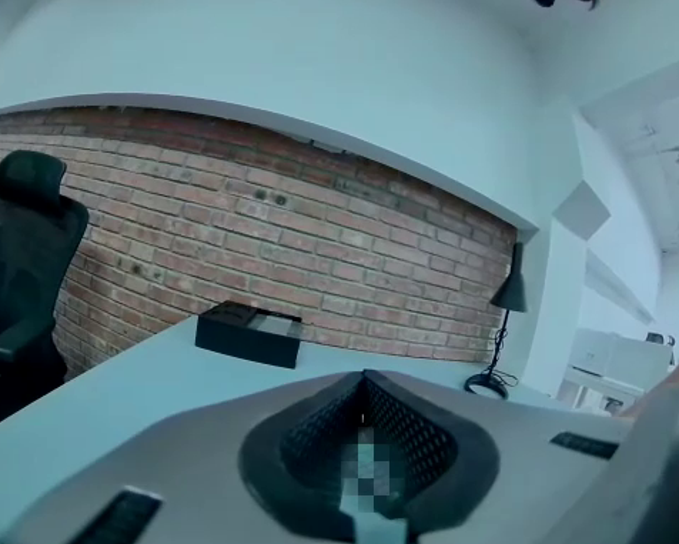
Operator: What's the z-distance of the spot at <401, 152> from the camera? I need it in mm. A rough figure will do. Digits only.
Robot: 586
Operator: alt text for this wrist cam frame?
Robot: Gripper over a white office desk
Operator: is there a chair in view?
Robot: Yes, there's a black office chair at the left edge.
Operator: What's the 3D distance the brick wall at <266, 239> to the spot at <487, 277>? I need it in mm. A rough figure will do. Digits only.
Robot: 889
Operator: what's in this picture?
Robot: A dark-edged gripper is held over a white desk with a black box and a black lamp on it, with a brick wall behind and a black office chair to the left.
